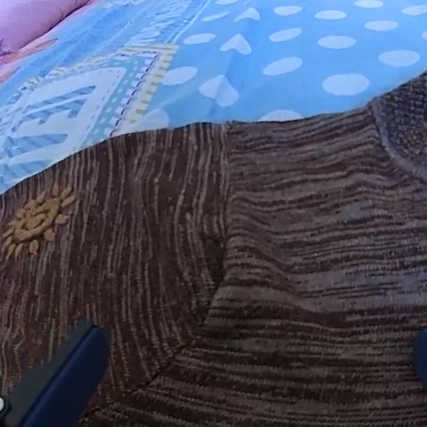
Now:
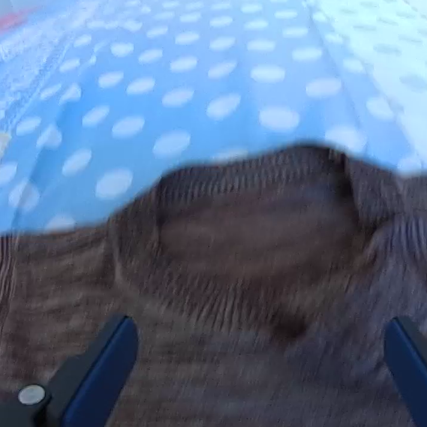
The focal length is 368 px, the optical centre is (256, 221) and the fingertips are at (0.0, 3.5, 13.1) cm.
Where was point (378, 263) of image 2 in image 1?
out of view
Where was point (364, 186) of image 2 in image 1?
out of view
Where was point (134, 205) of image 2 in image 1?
[400, 94]
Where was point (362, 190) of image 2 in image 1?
out of view
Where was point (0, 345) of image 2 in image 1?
[226, 240]
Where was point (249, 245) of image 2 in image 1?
out of view
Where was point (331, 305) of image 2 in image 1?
out of view
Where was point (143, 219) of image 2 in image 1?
[411, 111]
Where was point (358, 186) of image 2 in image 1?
out of view
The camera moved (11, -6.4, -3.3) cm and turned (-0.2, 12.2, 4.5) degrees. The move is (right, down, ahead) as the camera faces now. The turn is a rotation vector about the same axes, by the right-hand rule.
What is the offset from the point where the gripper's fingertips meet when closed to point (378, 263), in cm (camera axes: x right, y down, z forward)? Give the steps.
Match in image 1: out of view, so can't triangulate
Depth ≈ 17.6 cm
Right of the camera ≈ 6.1 cm
Down from the camera ≈ 2.1 cm
From the fingertips = (right, down, depth) - fingertips = (6.1, 2.1, 17.6) - (0.0, 3.5, 13.1) = (6.1, -1.4, 4.5) cm
Is that point where the fingertips would close? no
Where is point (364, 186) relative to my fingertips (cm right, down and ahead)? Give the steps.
Match in image 1: out of view, so can't triangulate
Depth ≈ 19.9 cm
Right of the camera ≈ 6.1 cm
Down from the camera ≈ -2.0 cm
From the fingertips = (right, down, depth) - fingertips = (6.1, -2.0, 19.9) - (0.0, 3.5, 13.1) = (6.1, -5.5, 6.8) cm
Is that point where the fingertips would close? no
